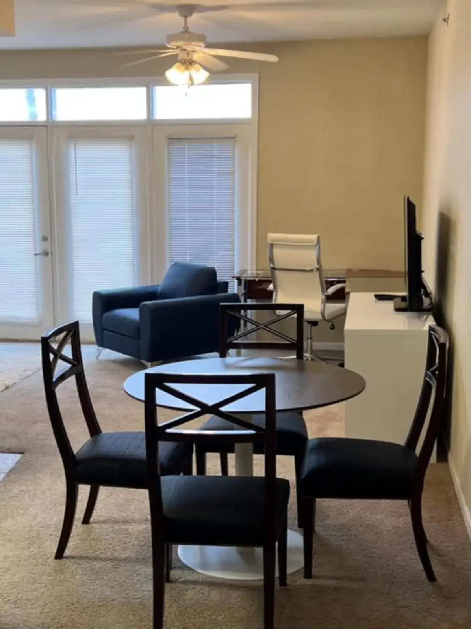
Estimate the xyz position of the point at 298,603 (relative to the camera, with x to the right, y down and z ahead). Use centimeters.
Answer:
(22, 103, 279)

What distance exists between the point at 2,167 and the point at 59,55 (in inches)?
44.4

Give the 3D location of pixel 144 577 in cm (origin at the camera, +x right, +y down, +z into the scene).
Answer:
(-35, 101, 297)

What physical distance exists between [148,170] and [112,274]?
1.01 meters

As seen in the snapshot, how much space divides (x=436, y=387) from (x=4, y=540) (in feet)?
6.22

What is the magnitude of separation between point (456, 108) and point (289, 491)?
2.53 metres

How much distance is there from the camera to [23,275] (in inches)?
291

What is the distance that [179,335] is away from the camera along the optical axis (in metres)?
5.67

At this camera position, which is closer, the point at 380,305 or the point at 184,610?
the point at 184,610

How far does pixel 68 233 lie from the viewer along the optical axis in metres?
7.27

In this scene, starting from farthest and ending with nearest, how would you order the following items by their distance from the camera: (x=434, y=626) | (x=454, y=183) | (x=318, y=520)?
(x=454, y=183)
(x=318, y=520)
(x=434, y=626)

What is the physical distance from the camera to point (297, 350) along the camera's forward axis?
11.7 ft

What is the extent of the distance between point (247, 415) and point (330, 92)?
15.0 ft

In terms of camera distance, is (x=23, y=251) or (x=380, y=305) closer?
(x=380, y=305)

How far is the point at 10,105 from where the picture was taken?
7.17 m

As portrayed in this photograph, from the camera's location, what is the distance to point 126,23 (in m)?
5.79

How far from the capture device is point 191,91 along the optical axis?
6.92 m

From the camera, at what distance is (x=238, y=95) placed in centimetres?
687

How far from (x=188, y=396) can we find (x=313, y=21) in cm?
417

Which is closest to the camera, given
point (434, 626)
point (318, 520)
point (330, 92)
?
point (434, 626)

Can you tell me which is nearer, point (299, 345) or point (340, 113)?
point (299, 345)

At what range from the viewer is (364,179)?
22.1ft

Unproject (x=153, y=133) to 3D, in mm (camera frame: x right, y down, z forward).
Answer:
(-734, -1612, 7019)
